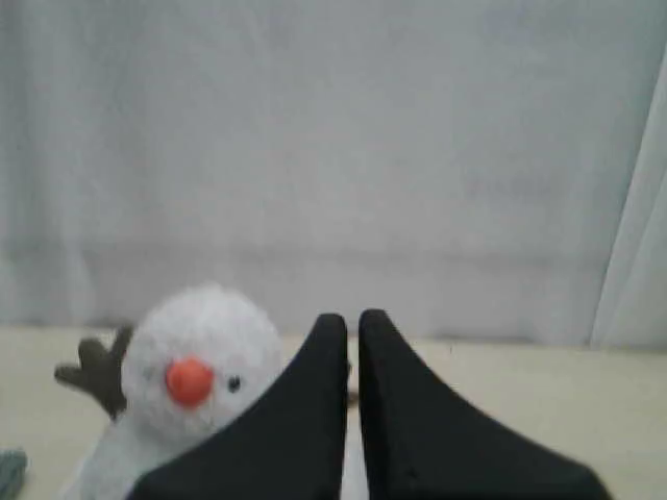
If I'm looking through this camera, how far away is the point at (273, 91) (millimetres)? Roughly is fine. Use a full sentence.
Measured from the camera, the point at (273, 91) is 645 millimeters away.
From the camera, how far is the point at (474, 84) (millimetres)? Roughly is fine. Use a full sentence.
From the lens, the point at (474, 84) is about 641 millimeters away.
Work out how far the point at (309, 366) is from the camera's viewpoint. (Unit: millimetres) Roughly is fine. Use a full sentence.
In this image, the depth of the point at (309, 366) is roughly 89 millimeters.
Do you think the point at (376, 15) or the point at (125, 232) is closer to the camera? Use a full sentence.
The nearer to the camera, of the point at (376, 15) and the point at (125, 232), is the point at (376, 15).
